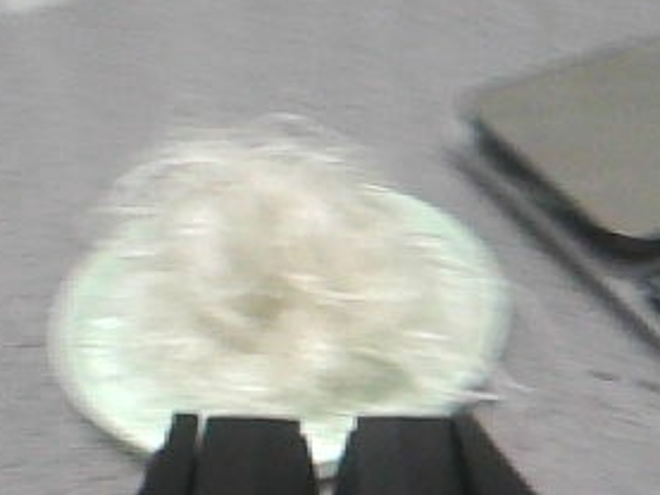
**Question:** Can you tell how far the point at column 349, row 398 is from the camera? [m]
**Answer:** 0.440 m

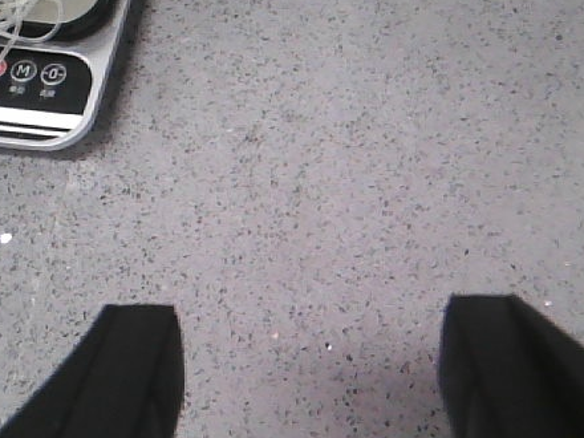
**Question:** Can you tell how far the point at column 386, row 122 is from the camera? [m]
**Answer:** 0.319 m

